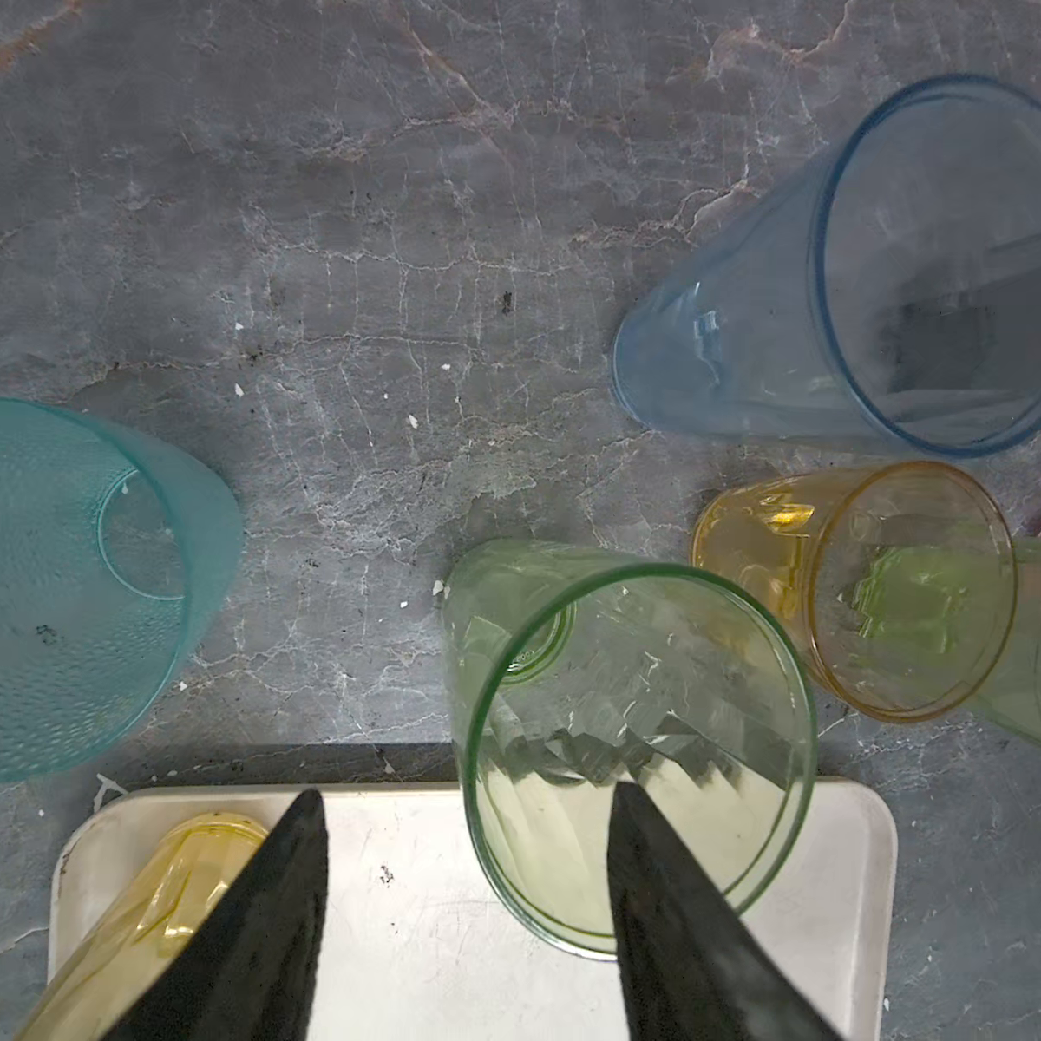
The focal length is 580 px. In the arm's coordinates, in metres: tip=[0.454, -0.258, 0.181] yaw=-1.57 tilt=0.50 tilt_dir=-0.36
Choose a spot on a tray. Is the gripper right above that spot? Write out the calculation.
Tray: pixel (433, 966)
Where the gripper would land: (397, 622)
Gap right in the image ≈ 0.016 m
Gap up in the image ≈ -0.147 m
Image right, in the arm's axes = (cos(yaw), sin(yaw)) = (cos(-1.57), sin(-1.57)) = (0.001, -1.000)
Image up, in the arm's axes = (-sin(yaw), cos(yaw)) = (1.000, 0.001)
Move = gap right × image right + gap up × image up = 0.016 × (0.001, -1.000) + (-0.147) × (1.000, 0.001) = (-0.147, -0.016) m
Goal = tip + move = (0.454, -0.258) + (-0.147, -0.016) = (0.307, -0.274) m
Distance to move = √((-0.147)² + (-0.016)²) = 0.148 m
Lined up (within 0.02 m)? 0.148 ≥ 0.02, so no
